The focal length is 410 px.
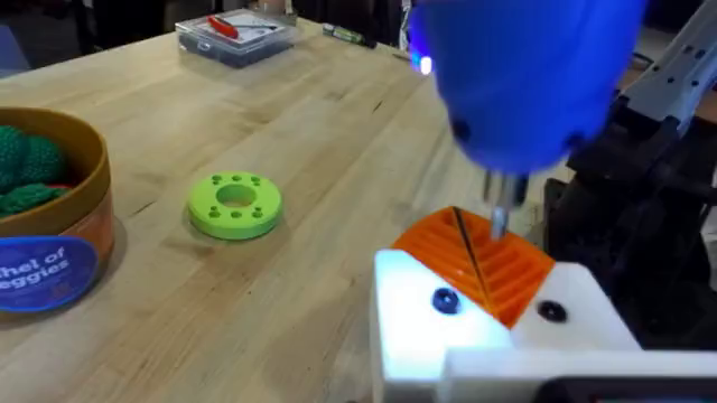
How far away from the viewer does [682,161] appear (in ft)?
1.19

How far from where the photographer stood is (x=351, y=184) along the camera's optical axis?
0.48 meters

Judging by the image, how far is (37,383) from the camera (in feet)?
0.82

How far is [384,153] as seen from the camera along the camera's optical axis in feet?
1.83

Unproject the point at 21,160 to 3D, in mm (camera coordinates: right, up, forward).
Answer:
(-234, 32, 286)

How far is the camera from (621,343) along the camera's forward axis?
4.26 inches

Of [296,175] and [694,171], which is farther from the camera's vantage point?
[296,175]

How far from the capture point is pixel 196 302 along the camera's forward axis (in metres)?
0.32

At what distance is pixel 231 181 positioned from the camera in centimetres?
41.2

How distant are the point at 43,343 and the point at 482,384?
30.2 centimetres

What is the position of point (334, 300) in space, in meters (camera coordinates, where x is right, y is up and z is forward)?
(-0.018, -0.080, 0.345)

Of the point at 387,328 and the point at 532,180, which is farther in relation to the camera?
the point at 532,180

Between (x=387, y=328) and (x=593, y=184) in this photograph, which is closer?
(x=387, y=328)

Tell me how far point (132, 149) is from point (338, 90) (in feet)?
1.17

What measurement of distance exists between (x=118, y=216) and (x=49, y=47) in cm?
263.7

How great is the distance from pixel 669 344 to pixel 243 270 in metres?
0.37

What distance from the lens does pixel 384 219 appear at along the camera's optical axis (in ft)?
1.45

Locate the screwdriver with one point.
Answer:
[527, 78]
